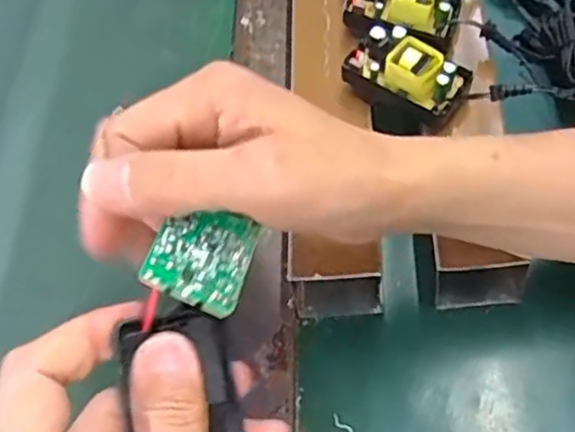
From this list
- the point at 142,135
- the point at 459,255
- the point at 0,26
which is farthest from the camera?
the point at 0,26

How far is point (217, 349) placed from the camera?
0.265m

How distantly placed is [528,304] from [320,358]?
0.414 ft

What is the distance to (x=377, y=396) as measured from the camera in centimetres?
36.6

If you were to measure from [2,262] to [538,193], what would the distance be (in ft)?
1.157

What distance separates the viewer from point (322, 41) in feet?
1.460

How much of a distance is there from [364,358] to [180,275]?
16.0 cm

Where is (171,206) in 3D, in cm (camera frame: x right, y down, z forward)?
(-4.2, -0.4, 25.7)

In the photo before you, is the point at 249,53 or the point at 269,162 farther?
the point at 249,53

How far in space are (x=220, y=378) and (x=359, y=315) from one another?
0.144m

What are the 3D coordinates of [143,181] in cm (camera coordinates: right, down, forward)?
(-5.2, -1.3, 25.6)

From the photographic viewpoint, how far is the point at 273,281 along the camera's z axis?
0.405 metres

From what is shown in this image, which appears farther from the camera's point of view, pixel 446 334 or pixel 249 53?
pixel 249 53

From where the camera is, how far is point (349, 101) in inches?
16.24

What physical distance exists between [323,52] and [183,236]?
21.7 centimetres

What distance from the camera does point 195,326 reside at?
10.40 inches

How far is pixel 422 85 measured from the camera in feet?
1.248

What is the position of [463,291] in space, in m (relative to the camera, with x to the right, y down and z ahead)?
(0.104, 0.045, 0.388)

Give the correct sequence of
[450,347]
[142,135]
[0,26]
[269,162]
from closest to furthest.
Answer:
[269,162] < [142,135] < [450,347] < [0,26]

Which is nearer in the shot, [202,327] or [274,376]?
[202,327]

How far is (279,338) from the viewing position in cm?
39.0

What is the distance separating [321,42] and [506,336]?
0.730 ft

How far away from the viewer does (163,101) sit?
281 millimetres
